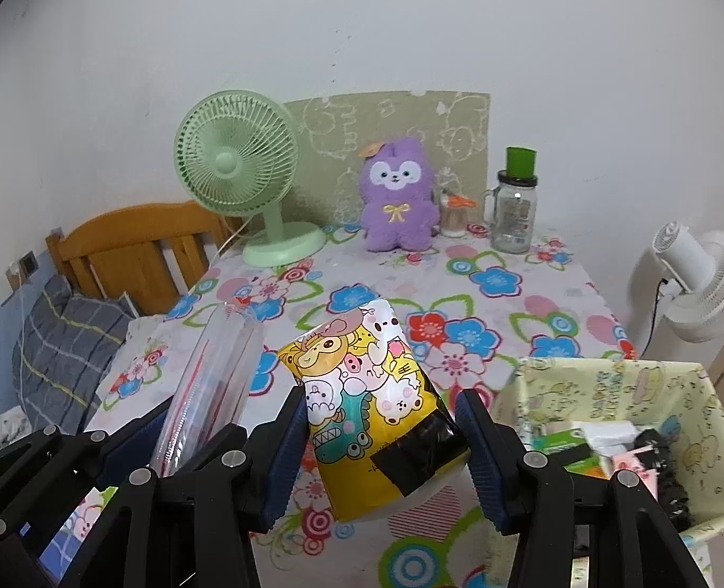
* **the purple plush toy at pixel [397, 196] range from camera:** 554 mm.
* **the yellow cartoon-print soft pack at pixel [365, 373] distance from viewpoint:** 113 mm.
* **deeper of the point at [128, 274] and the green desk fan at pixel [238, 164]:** The point at [128, 274].
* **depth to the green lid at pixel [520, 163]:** 464 mm.
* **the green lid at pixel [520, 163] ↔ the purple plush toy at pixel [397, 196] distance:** 220 mm.
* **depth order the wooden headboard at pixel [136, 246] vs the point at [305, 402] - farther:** The wooden headboard at pixel [136, 246].
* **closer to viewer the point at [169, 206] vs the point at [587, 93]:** The point at [587, 93].
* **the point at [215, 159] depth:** 436 mm.
